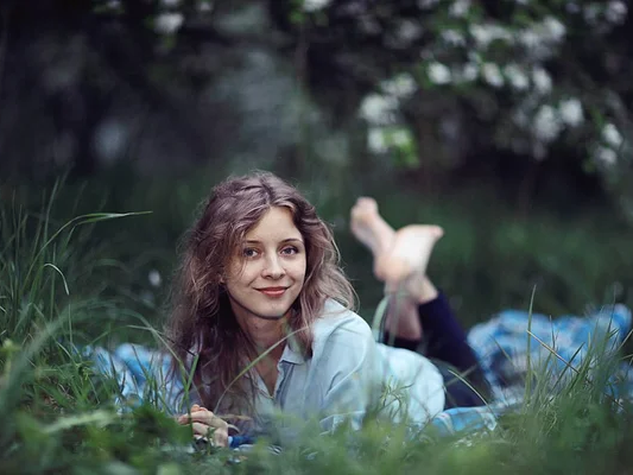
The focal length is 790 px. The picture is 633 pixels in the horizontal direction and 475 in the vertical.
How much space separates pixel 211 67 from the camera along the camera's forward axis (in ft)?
13.4

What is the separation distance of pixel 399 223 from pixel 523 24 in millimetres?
1285

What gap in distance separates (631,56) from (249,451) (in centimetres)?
293

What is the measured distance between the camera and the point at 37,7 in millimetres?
3245

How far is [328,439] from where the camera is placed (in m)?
1.34

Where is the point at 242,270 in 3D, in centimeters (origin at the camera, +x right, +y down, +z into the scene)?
(-16, 7, 173)

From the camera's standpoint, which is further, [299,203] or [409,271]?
[409,271]

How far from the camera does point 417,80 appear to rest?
3.11 m

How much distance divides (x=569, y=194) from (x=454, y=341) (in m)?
3.75

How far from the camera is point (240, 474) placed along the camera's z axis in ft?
4.28

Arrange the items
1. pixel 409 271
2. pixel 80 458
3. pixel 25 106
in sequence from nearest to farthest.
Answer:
pixel 80 458 < pixel 409 271 < pixel 25 106

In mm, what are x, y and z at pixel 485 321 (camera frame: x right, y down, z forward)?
(693, 344, 3228)

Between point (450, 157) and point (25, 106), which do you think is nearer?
point (25, 106)

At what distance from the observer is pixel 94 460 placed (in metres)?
1.18

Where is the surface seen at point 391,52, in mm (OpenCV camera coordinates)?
(313, -772, 3288)

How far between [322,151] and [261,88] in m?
1.65

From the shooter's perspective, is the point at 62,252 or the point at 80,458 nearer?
the point at 80,458

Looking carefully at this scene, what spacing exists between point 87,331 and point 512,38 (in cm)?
190

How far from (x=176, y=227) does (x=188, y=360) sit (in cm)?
171

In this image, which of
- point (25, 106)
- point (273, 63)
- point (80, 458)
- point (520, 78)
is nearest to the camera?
point (80, 458)

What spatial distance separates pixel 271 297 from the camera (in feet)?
5.62

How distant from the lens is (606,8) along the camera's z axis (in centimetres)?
312

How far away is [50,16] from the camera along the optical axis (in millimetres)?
3268
